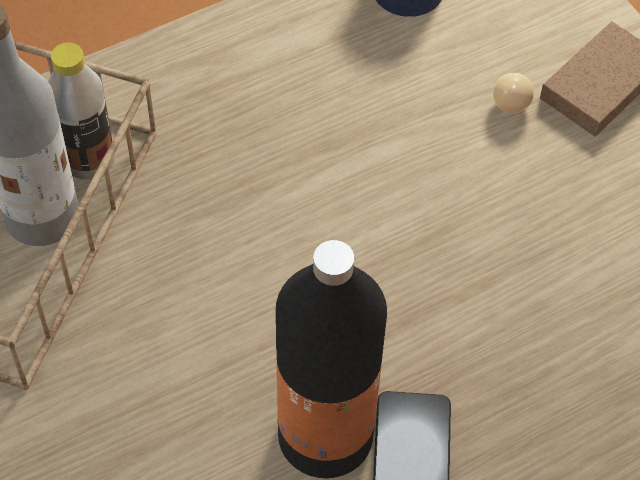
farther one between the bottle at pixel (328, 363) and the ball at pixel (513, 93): The ball
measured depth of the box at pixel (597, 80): 153cm
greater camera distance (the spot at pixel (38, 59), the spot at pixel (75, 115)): The spot at pixel (38, 59)
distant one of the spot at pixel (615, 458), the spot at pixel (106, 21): The spot at pixel (106, 21)
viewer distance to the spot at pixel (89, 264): 142cm
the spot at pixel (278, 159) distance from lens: 150cm
